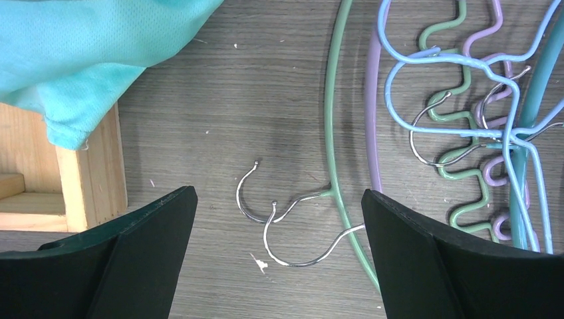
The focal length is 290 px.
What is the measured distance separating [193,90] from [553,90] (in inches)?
10.76

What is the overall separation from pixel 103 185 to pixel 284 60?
0.173m

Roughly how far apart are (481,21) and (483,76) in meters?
0.039

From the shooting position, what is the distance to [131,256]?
8.9cm

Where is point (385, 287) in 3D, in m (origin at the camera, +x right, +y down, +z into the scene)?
(0.042, 0.051, 0.115)

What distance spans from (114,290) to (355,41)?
212 millimetres

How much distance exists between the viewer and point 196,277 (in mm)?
269

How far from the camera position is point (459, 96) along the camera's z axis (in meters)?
0.215

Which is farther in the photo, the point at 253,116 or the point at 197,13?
the point at 253,116

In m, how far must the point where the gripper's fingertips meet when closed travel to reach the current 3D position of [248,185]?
0.100

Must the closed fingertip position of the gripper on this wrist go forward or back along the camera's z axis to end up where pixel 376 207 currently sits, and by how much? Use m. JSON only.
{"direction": "back", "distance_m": 0.024}

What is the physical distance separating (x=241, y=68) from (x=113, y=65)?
0.089 meters

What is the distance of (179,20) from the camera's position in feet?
0.463

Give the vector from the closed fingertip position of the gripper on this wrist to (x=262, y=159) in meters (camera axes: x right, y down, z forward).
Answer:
(-0.014, -0.020, 0.091)

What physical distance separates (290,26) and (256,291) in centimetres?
23.1

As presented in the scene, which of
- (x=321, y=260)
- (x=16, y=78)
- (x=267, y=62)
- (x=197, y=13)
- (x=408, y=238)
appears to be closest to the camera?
(x=408, y=238)

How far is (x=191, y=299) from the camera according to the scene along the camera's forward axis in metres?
0.275

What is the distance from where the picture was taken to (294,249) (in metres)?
0.255

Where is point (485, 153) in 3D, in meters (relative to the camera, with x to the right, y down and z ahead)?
(0.159, -0.006, 0.222)

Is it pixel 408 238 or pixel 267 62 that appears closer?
pixel 408 238

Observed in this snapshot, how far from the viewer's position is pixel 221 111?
0.772 feet

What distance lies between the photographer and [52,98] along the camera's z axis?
18.6 cm

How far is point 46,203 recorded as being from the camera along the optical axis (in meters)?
0.230

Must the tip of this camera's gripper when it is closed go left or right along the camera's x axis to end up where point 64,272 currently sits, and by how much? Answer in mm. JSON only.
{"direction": "left", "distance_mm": 45}

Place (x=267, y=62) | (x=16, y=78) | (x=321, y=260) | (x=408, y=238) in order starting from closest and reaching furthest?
(x=408, y=238) < (x=16, y=78) < (x=267, y=62) < (x=321, y=260)

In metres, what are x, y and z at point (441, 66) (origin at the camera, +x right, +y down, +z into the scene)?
(0.119, -0.071, 0.213)
